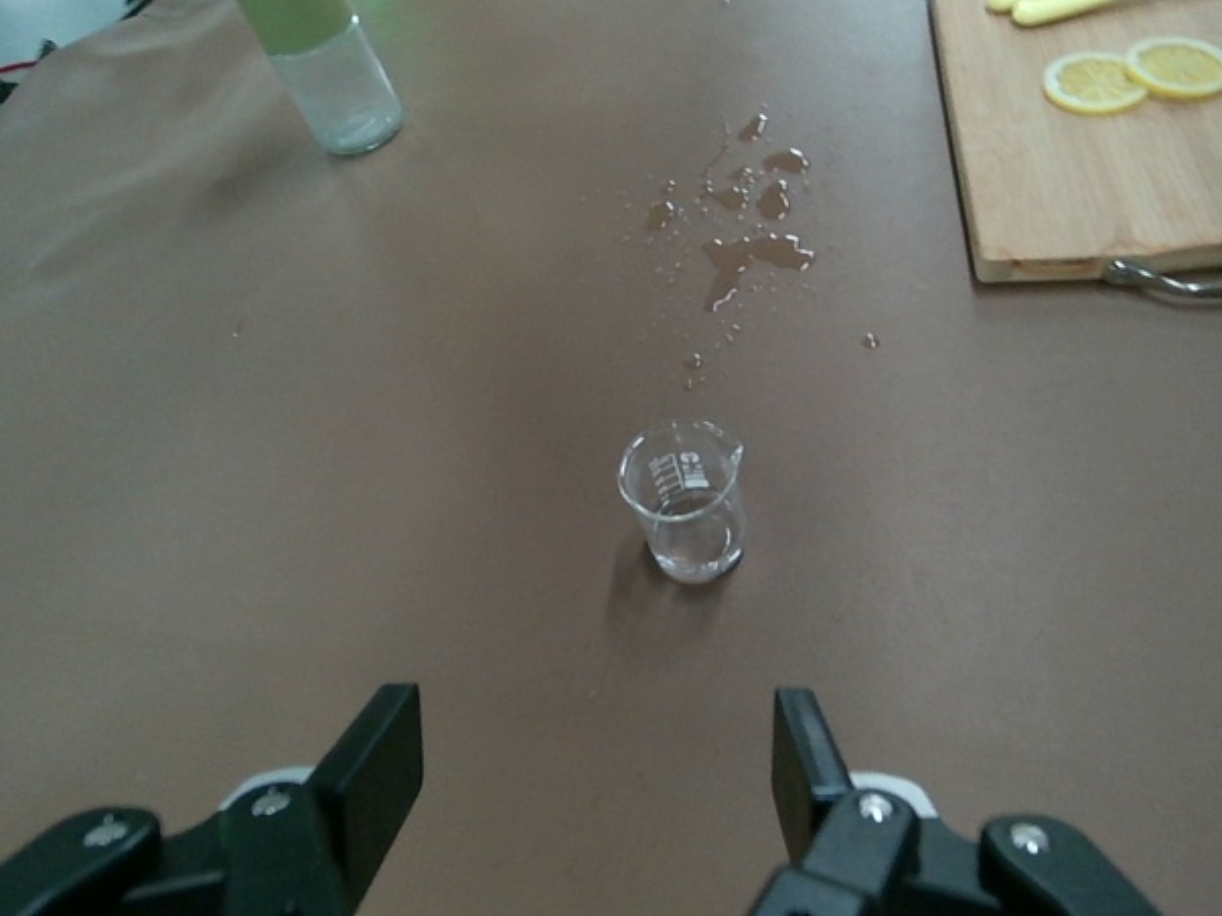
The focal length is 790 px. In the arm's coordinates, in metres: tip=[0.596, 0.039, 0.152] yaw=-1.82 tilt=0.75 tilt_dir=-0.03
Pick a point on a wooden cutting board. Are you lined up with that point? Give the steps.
Wooden cutting board: at (1164, 185)
Spot straight below the gripper: (707, 830)
Error right in the image: about 0.261 m
Error up in the image: about 0.292 m
Image right, in the arm's axes = (cos(yaw), sin(yaw)) = (cos(-1.82), sin(-1.82)) = (-0.247, -0.969)
Image up, in the arm's axes = (-sin(yaw), cos(yaw)) = (0.969, -0.247)
Move = error right * image right + error up * image up = 0.261 * (-0.247, -0.969) + 0.292 * (0.969, -0.247) = (0.218, -0.325) m
Goal = tip + move = (0.596, 0.039) + (0.218, -0.325) = (0.814, -0.286) m
Distance to move = sqrt(0.218^2 + (-0.325)^2) = 0.391 m
Lined up (within 0.02 m)? 0.391 >= 0.02, so no
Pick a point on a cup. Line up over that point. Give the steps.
Cup: at (677, 475)
Spot straight below the gripper: (707, 830)
Error right in the image: about -0.003 m
Error up in the image: about 0.145 m
Image right, in the arm's axes = (cos(yaw), sin(yaw)) = (cos(-1.82), sin(-1.82)) = (-0.247, -0.969)
Image up, in the arm's axes = (-sin(yaw), cos(yaw)) = (0.969, -0.247)
Move = error right * image right + error up * image up = -0.003 * (-0.247, -0.969) + 0.145 * (0.969, -0.247) = (0.141, -0.033) m
Goal = tip + move = (0.596, 0.039) + (0.141, -0.033) = (0.737, 0.006) m
Distance to move = sqrt(0.141^2 + (-0.033)^2) = 0.145 m
Lined up before the move (within 0.02 m)? 0.145 >= 0.02, so no
